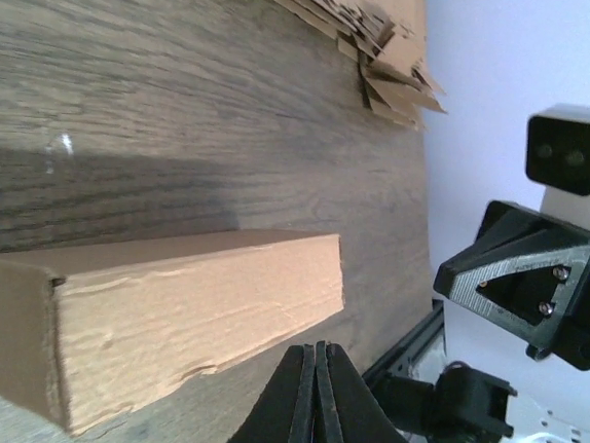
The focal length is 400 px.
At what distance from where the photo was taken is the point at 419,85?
0.52 meters

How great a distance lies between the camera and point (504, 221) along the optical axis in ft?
0.74

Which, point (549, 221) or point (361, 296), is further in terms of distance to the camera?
point (361, 296)

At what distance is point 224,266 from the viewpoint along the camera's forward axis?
183mm

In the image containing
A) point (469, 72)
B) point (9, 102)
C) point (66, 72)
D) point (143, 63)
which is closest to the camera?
point (9, 102)

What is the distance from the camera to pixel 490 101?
68.5 centimetres

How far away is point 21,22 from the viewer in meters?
0.20

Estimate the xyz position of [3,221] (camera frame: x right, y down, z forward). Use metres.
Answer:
(-0.139, 0.000, 0.196)

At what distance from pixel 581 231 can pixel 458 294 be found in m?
0.08

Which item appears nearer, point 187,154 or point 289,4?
point 187,154

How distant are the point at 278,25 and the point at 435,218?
511mm

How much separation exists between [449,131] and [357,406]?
2.455 ft

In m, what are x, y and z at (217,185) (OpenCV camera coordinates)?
(-0.059, -0.027, 0.308)

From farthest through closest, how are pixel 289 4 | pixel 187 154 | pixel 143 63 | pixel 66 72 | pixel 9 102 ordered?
pixel 289 4 → pixel 187 154 → pixel 143 63 → pixel 66 72 → pixel 9 102

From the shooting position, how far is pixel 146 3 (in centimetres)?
26.2

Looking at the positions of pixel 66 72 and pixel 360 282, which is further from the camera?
pixel 360 282

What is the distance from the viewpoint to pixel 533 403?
1.391ft

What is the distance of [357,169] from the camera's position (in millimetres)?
498

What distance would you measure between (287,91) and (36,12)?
21.5cm

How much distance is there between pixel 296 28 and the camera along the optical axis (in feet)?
1.31

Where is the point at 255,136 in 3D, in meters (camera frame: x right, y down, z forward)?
(-0.033, -0.073, 0.345)

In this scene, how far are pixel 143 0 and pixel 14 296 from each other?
0.20m

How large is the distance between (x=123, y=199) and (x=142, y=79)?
0.08 meters
